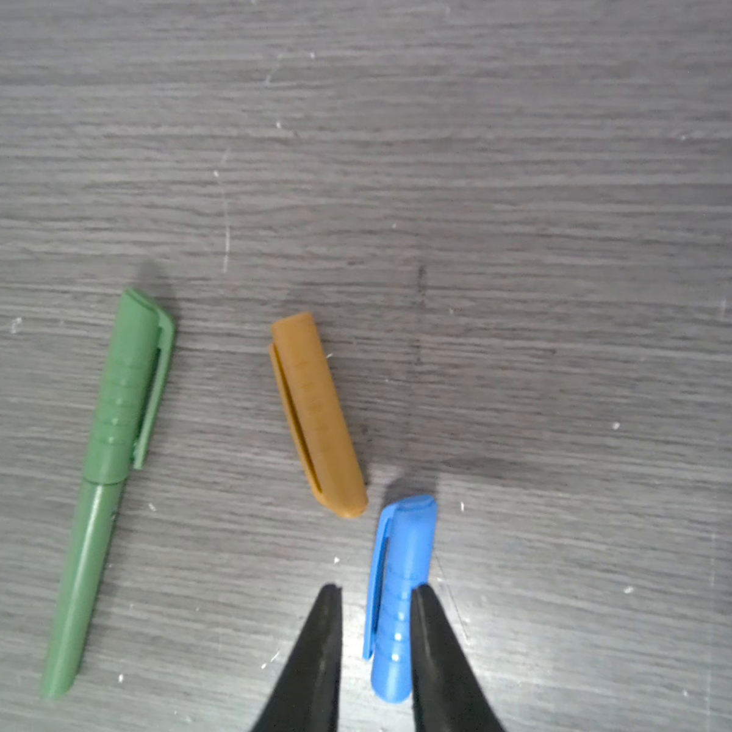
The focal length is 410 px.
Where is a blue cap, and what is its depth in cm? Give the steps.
Position in the image: (402, 550)
Edges: (381, 697), (411, 497)
Apparent size = sqrt((411 - 381)^2 + (697 - 497)^2) = 202 px
Actual size ≈ 5.8 cm
Distance from the camera = focal length * actual size / apparent size = 410 * 5.8 / 202 = 11.8 cm
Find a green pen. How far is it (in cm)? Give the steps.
Position in the image: (134, 369)
Edges: (61, 695), (152, 299)
Apparent size = sqrt((152 - 61)^2 + (695 - 299)^2) = 406 px
Actual size ≈ 13.7 cm
Distance from the camera = focal length * actual size / apparent size = 410 * 13.7 / 406 = 13.8 cm
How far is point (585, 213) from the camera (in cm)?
11.5
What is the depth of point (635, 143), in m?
0.11
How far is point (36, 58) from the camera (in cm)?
13.4
